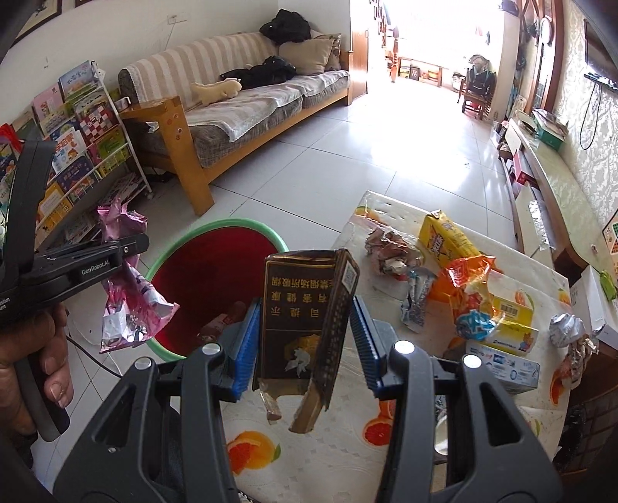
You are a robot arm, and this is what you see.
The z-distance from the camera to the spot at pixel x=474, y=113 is 222.4 centimeters.
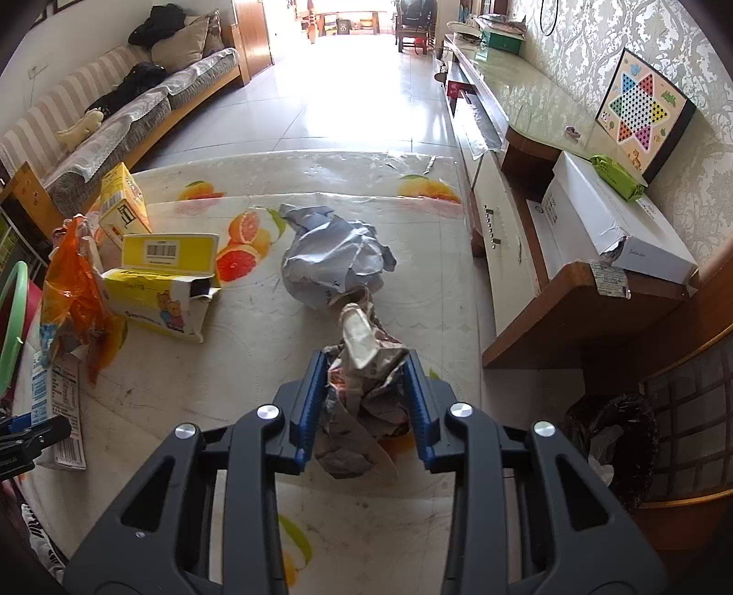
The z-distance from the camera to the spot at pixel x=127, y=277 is 15.3 centimeters.
